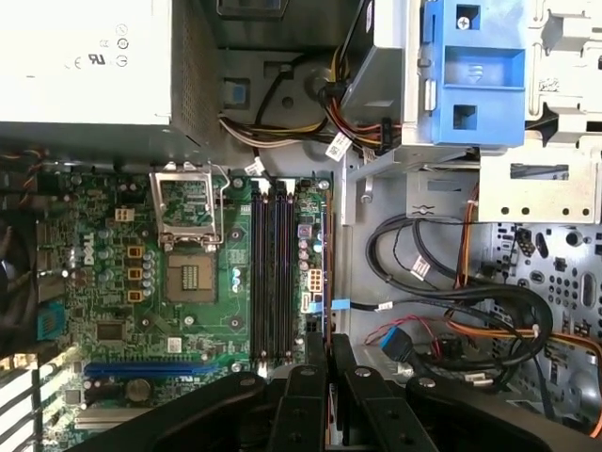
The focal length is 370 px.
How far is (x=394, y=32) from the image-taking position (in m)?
0.17

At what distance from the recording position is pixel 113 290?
31.1cm

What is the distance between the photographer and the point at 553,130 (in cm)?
17.1

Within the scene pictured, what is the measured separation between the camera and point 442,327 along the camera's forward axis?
0.33 metres

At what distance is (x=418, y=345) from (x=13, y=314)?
310 millimetres

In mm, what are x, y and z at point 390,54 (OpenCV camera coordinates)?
(43, -84, 176)

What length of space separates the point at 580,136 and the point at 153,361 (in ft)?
1.09

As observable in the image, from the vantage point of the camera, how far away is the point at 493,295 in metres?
0.29

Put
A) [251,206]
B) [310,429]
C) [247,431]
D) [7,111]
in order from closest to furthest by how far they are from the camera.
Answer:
[310,429] → [247,431] → [7,111] → [251,206]

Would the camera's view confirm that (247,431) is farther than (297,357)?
No

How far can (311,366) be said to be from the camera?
123 millimetres

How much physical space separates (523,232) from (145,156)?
0.986ft

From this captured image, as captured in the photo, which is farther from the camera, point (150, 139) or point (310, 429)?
point (150, 139)

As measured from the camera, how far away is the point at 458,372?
266 millimetres

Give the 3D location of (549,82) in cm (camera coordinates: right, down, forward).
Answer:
(11.7, -6.9, 17.3)

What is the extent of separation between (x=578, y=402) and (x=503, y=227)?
144mm

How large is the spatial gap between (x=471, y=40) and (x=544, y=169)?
0.230 feet

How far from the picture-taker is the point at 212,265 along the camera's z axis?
0.31 m

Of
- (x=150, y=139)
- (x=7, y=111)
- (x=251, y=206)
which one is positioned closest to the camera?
(x=7, y=111)

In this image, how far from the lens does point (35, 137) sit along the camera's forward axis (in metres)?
0.20

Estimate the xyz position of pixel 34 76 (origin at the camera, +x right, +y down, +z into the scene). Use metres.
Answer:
(-0.119, -0.068, 0.163)

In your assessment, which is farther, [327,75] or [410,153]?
[327,75]

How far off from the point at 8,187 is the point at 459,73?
0.29m
